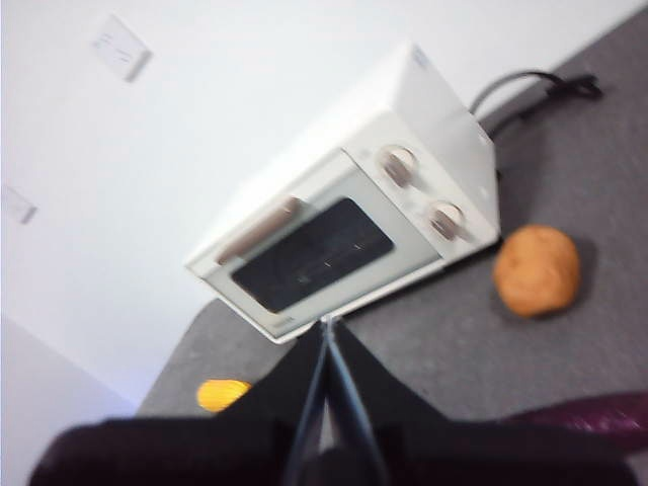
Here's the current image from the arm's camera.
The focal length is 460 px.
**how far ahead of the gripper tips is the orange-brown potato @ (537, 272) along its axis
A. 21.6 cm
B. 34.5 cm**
A

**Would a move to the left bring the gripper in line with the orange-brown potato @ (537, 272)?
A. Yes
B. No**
B

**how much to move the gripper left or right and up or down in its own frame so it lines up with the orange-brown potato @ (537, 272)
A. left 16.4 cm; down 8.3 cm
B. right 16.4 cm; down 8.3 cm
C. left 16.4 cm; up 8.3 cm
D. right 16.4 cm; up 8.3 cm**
B

